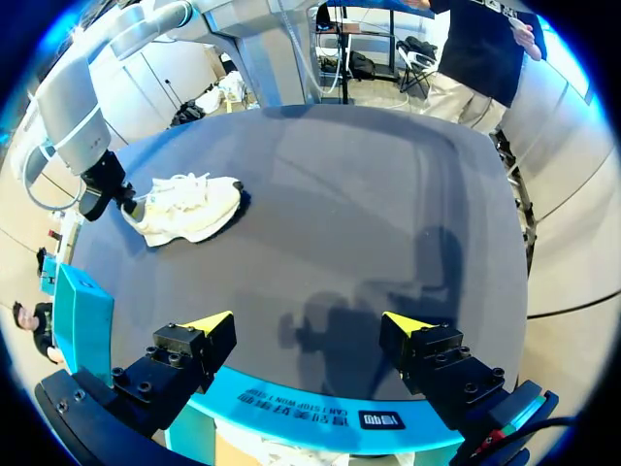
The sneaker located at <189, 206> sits 319 millimetres from the camera.
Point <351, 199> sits 359 millimetres from the camera.
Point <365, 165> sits 382 millimetres from the camera.
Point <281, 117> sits 477 millimetres from the camera.
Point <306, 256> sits 333 millimetres from the camera.
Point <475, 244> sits 291 millimetres from the camera.
